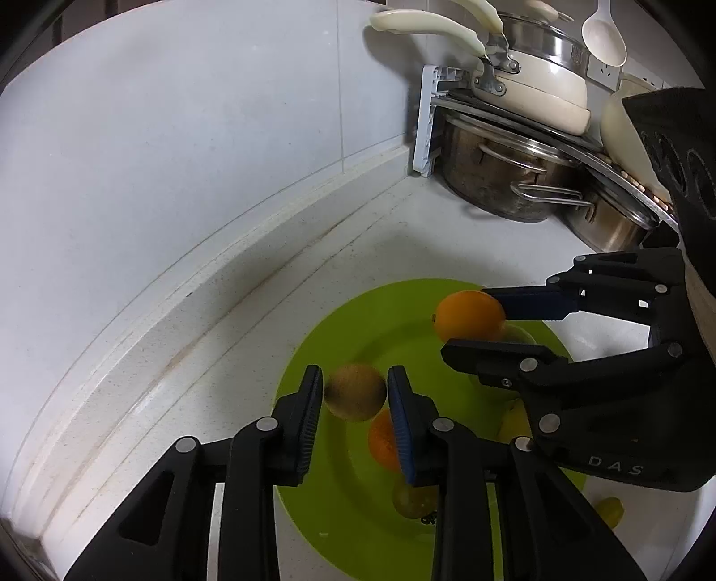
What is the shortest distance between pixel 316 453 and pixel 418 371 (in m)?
0.088

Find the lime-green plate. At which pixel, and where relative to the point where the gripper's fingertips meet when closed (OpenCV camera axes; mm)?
[358, 532], offset (2, 90, -19)

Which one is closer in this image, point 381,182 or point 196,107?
point 196,107

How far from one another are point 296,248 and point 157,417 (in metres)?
0.197

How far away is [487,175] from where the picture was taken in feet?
0.904

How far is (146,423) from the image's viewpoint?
0.508 feet

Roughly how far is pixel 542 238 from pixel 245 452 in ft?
1.233

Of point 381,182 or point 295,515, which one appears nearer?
point 295,515

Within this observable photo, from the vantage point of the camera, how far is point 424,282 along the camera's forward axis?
0.696 feet

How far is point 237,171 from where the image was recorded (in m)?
0.176

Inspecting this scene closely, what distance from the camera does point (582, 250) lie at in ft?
0.916

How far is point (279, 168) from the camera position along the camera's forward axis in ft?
0.683

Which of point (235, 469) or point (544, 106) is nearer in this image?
point (235, 469)

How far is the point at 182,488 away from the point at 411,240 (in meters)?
0.275

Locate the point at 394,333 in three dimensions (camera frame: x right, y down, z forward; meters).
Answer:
(0.028, 0.022, 0.195)

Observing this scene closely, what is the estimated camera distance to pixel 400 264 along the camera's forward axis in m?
0.254

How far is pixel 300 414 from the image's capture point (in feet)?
0.274

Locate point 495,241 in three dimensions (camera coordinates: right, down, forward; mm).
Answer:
(161, -71, 280)

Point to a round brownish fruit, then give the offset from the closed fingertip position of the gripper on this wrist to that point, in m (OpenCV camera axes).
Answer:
(355, 391), offset (0.001, 0.002, -0.020)
